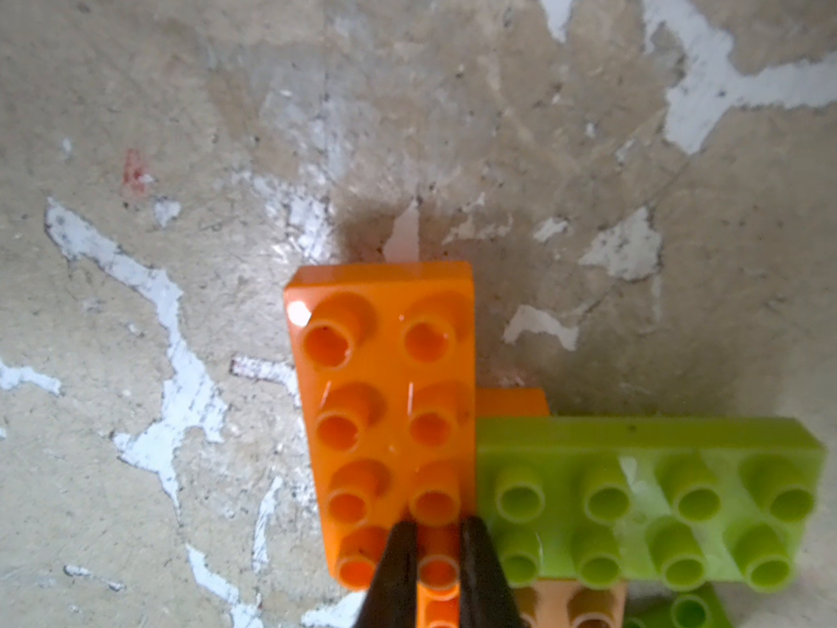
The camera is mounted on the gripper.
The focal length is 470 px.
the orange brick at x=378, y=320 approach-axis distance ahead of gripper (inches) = 0.2
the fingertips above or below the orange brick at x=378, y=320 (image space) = below
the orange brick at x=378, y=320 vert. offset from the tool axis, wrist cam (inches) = 1.8 up
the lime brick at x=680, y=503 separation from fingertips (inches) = 1.9
